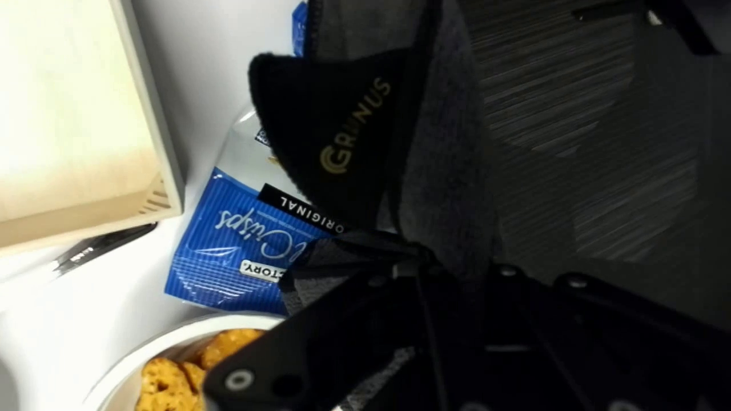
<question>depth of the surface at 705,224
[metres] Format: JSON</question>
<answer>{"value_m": 1.57}</answer>
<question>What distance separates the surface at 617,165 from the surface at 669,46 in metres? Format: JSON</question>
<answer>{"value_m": 0.39}</answer>
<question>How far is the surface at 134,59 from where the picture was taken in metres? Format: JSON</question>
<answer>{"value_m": 0.18}</answer>
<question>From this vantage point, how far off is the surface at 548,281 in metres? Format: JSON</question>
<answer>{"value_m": 1.37}</answer>
